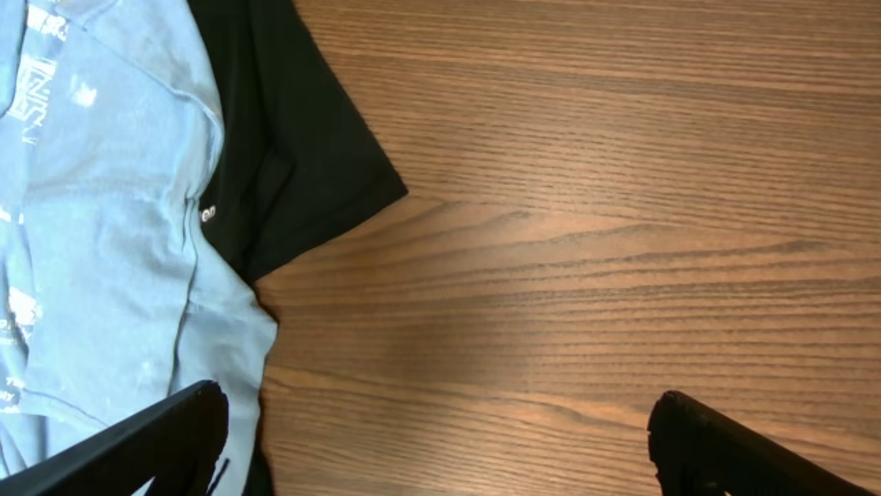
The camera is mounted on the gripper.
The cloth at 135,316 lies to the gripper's left.
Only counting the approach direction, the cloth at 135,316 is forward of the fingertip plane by 14.9 centimetres.
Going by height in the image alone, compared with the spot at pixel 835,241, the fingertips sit lower.
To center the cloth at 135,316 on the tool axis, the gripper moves 18.3 centimetres left and 8.1 centimetres down.
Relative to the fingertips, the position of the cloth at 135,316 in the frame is higher.
